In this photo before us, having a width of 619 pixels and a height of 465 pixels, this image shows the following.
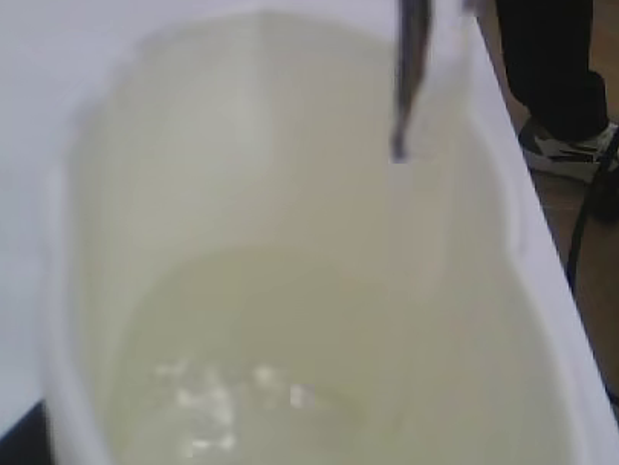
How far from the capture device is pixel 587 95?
119.4 centimetres

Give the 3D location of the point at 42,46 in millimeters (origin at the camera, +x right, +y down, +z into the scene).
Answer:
(-117, -81, 318)

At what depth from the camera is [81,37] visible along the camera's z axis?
32.7cm

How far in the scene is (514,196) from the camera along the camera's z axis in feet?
0.897

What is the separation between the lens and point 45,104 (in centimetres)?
29.0

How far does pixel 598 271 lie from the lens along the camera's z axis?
118.2cm

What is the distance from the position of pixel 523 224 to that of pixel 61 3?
0.759 ft

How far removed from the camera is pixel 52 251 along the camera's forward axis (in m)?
0.231

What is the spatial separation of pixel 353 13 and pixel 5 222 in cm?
20.2

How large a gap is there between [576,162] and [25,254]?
1.181 meters

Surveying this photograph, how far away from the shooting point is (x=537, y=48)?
1121mm

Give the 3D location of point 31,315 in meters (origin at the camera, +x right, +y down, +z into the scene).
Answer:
(-0.083, 0.025, 0.219)

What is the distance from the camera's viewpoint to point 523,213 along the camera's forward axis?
0.881ft

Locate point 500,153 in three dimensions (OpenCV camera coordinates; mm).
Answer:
(71, -30, 290)

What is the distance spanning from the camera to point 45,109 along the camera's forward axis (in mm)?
288
